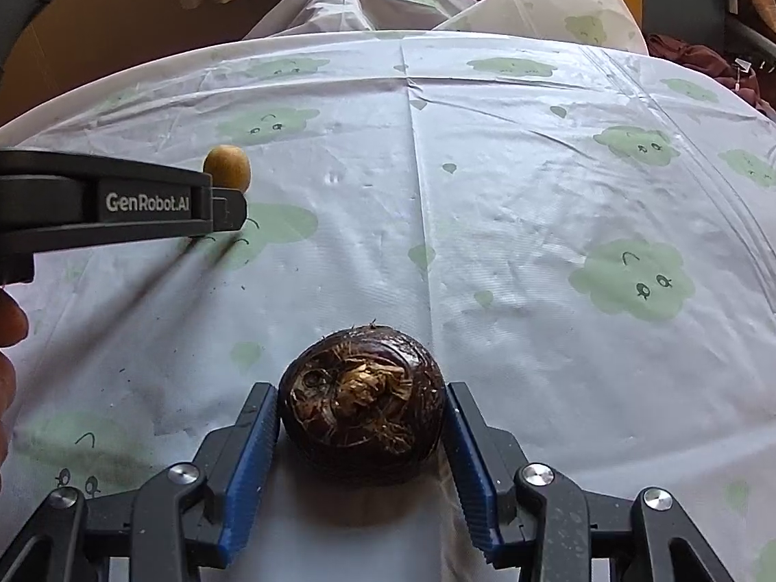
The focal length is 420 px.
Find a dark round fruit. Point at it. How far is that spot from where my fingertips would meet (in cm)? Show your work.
Where the fingertips would meet: at (361, 399), depth ≈ 12.9 cm
Dark round fruit: at (362, 397), depth ≈ 10.3 cm
Ahead = object depth − fingertip depth = 10.3 − 12.9 = -2.6 cm
Right of the fingertips ≈ 0.0 cm
Down from the fingertips ≈ -0.8 cm
Distance = √(ahead² + right² + down²) = √((-2.6)² + 0.0² + (-0.8)²) = 2.7 cm
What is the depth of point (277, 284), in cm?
16.4
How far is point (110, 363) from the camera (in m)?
0.145
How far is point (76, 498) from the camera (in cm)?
6.2
